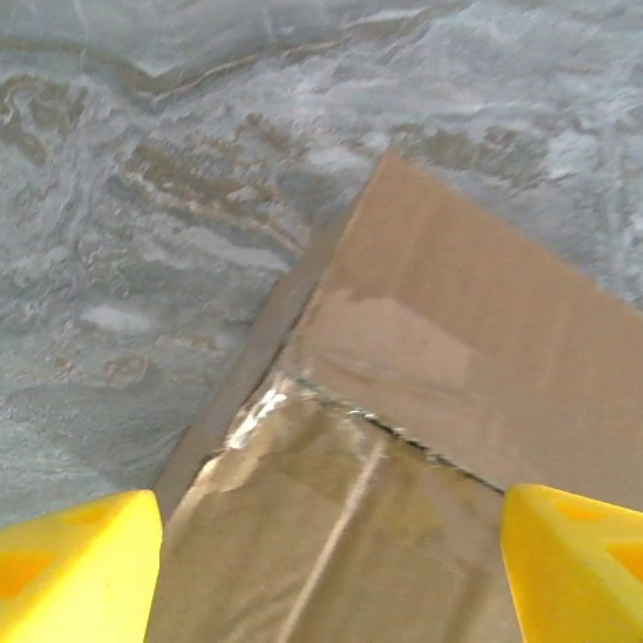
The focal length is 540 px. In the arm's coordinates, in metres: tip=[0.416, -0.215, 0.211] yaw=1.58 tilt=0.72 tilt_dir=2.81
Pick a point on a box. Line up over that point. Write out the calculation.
Box: at (433, 364)
Where the gripper would land: (292, 499)
Error right in the picture ≈ 0.034 m
Error up in the picture ≈ 0.031 m
Picture right, in the arm's axes = (cos(yaw), sin(yaw)) = (cos(1.58), sin(1.58)) = (-0.009, 1.000)
Picture up, in the arm's axes = (-sin(yaw), cos(yaw)) = (-1.000, -0.009)
Move = error right × picture right + error up × picture up = 0.034 × (-0.009, 1.000) + 0.031 × (-1.000, -0.009) = (-0.031, 0.034) m
Goal = tip + move = (0.416, -0.215) + (-0.031, 0.034) = (0.385, -0.181) m
Distance to move = √((-0.031)² + 0.034²) = 0.046 m
Already lined up (within 0.02 m)? 0.046 ≥ 0.02, so no
